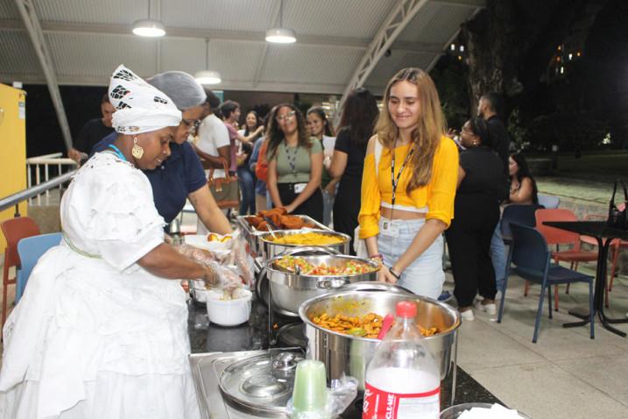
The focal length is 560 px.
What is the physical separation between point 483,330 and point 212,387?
3.29 metres

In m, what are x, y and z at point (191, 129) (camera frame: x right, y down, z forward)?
(-0.45, -0.29, 2.04)

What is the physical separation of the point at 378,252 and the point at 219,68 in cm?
1109

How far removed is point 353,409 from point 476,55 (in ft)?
30.5

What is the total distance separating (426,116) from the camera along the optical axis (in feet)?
7.17

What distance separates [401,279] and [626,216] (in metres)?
2.61

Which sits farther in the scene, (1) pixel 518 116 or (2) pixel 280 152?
(1) pixel 518 116

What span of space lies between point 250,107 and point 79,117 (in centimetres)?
435

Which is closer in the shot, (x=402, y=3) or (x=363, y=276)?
(x=363, y=276)

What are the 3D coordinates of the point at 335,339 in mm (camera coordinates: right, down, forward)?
(43, 267, 1151)

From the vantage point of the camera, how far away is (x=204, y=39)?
457 inches

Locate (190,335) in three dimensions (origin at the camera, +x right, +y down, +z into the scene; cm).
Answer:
(-40, 41, 181)

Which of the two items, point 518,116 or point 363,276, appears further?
point 518,116

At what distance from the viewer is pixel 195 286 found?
2119 mm

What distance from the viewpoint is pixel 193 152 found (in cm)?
233

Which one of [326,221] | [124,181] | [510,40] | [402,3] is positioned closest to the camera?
[124,181]

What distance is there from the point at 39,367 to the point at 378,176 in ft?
4.67

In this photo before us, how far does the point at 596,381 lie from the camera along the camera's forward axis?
11.0 ft

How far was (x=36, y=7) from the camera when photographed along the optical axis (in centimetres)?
1045

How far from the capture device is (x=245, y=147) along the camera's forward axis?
8047 millimetres

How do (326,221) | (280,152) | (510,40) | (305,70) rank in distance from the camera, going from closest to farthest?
(280,152), (326,221), (510,40), (305,70)

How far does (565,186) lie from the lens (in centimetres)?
822

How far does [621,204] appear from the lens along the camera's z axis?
5.40 meters
